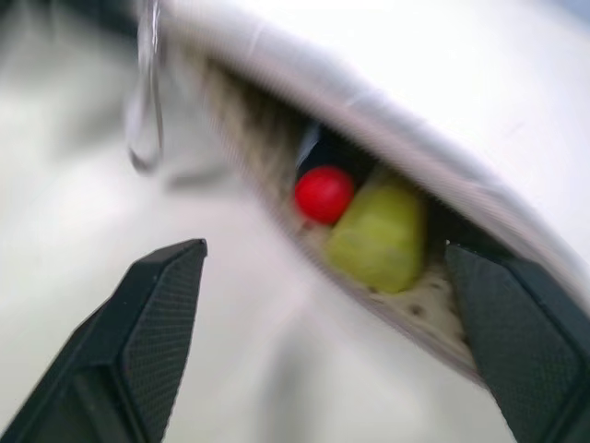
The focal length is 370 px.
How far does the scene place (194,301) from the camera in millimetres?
92

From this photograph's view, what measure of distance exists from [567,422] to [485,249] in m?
0.034

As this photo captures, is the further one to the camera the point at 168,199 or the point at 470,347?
the point at 168,199

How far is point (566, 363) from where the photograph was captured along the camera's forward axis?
60 mm

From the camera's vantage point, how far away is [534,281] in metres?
0.069

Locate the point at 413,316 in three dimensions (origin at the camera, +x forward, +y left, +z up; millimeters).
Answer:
(100, -34, -26)

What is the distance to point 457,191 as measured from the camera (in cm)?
7.7

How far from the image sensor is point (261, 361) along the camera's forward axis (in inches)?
5.75

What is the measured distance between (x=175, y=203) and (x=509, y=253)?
0.141m

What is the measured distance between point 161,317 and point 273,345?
89mm

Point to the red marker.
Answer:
[323, 194]

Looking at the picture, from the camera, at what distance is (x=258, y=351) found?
148mm

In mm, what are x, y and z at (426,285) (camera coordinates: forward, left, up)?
(105, -39, -19)

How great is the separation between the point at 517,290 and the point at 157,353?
0.069 m

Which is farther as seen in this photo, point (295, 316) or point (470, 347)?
point (295, 316)

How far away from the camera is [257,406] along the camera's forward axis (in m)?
0.136

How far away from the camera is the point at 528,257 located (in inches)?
3.06

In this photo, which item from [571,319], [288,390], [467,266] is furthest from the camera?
[288,390]

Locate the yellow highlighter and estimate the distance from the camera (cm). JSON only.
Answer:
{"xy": [378, 235], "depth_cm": 10.6}
